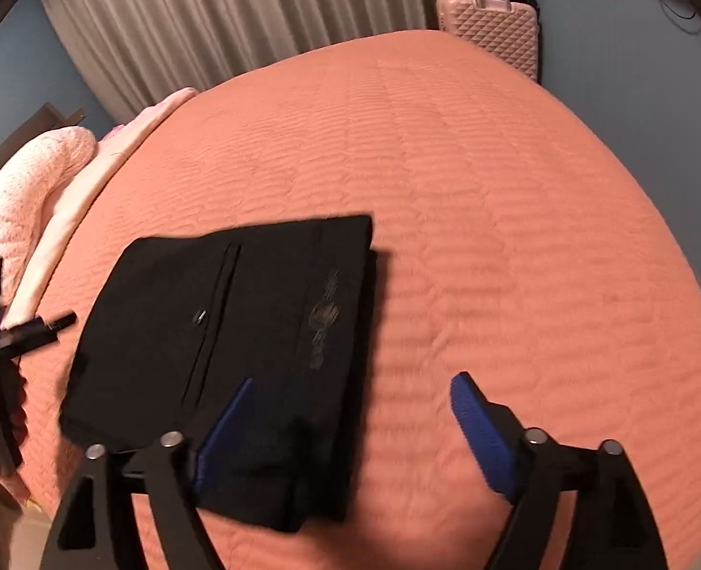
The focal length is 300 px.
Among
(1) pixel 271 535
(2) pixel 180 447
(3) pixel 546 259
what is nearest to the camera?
(2) pixel 180 447

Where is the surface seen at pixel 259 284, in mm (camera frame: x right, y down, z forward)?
(-81, -1, 258)

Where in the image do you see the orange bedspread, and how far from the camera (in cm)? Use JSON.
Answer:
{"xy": [523, 251], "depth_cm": 22.1}

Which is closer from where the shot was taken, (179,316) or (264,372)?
(264,372)

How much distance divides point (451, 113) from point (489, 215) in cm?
21.7

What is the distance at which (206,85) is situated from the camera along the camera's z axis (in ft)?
4.427

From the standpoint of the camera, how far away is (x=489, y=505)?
131 mm

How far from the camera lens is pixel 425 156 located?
0.313 metres

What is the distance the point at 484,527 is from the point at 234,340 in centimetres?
23.4

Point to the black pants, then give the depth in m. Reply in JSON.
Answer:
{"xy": [228, 348], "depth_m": 0.230}

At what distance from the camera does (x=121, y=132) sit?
0.879 m

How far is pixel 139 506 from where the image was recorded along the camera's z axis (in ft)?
0.530

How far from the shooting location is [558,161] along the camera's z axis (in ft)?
0.901

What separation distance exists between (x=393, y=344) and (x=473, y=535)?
147 millimetres

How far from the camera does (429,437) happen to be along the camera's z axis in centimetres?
16.5

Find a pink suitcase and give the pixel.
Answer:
(491, 27)

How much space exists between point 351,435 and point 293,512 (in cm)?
6.5

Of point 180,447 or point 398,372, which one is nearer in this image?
point 180,447

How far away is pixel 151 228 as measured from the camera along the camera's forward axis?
1.228 ft

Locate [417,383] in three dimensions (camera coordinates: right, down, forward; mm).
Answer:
(45, 66, 187)
